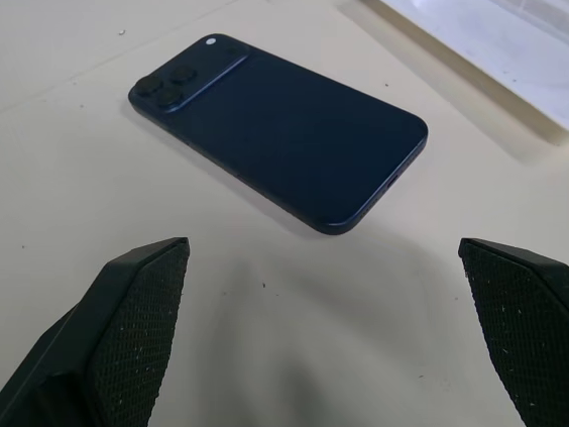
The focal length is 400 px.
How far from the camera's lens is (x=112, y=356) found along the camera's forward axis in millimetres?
62

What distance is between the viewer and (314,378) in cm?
12.5

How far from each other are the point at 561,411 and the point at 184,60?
0.755ft

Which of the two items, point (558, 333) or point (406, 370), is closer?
point (558, 333)

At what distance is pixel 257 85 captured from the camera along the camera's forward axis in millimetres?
208

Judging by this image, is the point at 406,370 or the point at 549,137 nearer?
the point at 406,370

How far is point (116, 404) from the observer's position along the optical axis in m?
0.062

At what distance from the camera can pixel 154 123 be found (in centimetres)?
21.4

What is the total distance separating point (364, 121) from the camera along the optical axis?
18.3 cm

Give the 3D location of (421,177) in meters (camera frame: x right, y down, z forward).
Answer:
(0.058, -0.015, 0.168)

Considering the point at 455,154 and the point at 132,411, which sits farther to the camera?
the point at 455,154

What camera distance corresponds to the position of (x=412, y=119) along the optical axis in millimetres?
181

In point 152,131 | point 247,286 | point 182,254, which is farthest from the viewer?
point 152,131

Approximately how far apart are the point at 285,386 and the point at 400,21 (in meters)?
0.215

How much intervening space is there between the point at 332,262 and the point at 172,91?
130 millimetres

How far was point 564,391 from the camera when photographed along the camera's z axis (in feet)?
0.210

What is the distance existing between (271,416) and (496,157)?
138mm

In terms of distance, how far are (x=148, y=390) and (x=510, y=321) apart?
7.3cm

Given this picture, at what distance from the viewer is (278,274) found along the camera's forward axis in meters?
0.149

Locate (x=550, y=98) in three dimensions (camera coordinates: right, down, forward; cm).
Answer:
(12.4, -5.4, 18.0)

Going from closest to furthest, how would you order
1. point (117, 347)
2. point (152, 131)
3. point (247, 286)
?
point (117, 347)
point (247, 286)
point (152, 131)

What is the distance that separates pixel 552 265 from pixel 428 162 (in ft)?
0.340

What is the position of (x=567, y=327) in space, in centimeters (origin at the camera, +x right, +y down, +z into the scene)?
(4.6, 1.9, 6.3)
